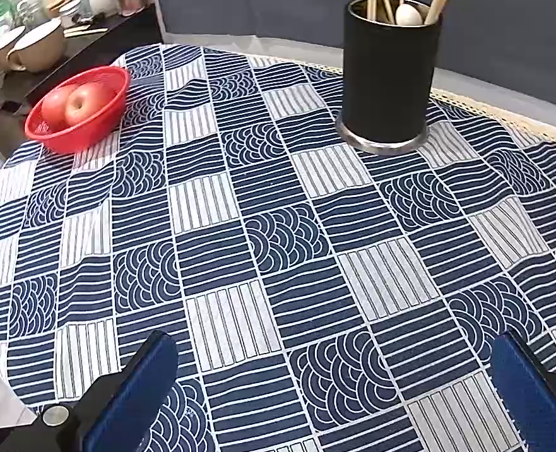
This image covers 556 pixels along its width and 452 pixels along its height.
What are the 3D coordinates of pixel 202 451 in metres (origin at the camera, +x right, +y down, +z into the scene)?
(-0.063, 0.172, 0.260)

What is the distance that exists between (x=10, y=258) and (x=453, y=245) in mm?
508

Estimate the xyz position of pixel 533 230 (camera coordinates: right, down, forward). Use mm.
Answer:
(270, 5, 349)

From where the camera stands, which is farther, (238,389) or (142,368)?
(238,389)

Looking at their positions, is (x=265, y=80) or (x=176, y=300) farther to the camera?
(x=265, y=80)

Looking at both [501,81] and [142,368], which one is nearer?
[142,368]

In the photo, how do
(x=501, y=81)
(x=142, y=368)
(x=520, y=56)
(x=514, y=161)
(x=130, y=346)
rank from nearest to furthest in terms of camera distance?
(x=142, y=368), (x=130, y=346), (x=514, y=161), (x=520, y=56), (x=501, y=81)

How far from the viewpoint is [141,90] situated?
1.922 ft

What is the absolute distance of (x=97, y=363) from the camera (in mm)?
313

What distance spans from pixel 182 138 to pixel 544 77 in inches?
20.90

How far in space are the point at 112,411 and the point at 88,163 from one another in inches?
18.77

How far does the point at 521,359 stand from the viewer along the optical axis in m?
0.084

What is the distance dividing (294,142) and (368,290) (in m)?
0.213

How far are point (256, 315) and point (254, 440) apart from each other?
10.8 cm

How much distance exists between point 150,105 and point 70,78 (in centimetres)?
16.2

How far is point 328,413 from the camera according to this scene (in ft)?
0.888

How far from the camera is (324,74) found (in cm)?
56.0

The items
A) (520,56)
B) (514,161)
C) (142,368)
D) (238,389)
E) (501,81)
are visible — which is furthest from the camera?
(501,81)

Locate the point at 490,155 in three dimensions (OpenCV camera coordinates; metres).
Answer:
(0.257, -0.088, 0.420)

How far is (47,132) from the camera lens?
0.498 meters

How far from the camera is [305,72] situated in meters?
0.569

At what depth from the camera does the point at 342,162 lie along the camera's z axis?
0.434 m

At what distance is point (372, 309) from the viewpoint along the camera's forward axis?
1.055 ft
